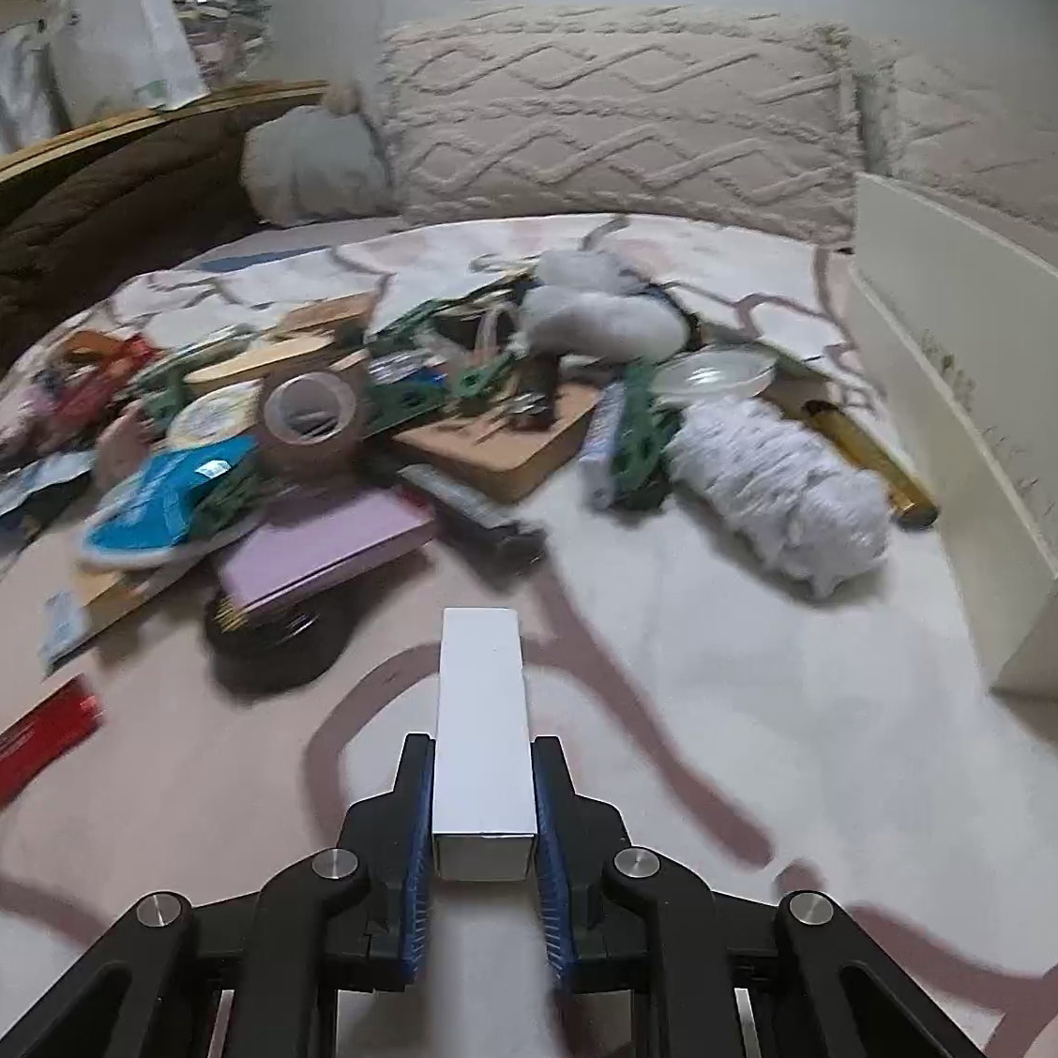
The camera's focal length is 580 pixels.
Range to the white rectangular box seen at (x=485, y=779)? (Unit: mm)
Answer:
106
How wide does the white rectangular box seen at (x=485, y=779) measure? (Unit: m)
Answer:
0.018
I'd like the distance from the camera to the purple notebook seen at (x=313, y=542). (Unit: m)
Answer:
0.179
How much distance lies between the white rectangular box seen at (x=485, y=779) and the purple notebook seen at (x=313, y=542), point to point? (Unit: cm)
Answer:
10.6
